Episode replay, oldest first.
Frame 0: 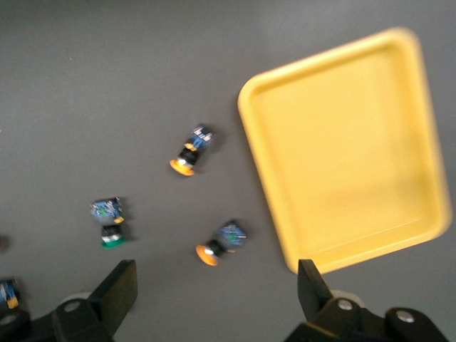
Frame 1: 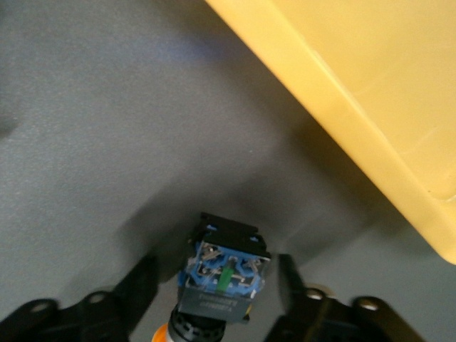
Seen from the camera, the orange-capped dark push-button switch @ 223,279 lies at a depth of 12.0 cm.
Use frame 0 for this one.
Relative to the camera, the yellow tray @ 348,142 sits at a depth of 44.2 cm.
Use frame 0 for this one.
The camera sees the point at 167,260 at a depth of 48.3 cm.
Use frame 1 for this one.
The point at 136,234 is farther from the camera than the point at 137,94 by 2.1 cm.
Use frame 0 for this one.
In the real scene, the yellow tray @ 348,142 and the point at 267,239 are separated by 21.1 cm, point to point.
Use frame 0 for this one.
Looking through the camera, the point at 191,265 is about 48.6 cm away.
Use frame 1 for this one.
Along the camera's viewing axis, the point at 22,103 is 11.4 cm out.
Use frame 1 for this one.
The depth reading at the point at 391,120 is 13.9 cm.
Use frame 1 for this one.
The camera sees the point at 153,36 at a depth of 11.3 cm.
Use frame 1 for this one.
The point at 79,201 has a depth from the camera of 13.1 cm.
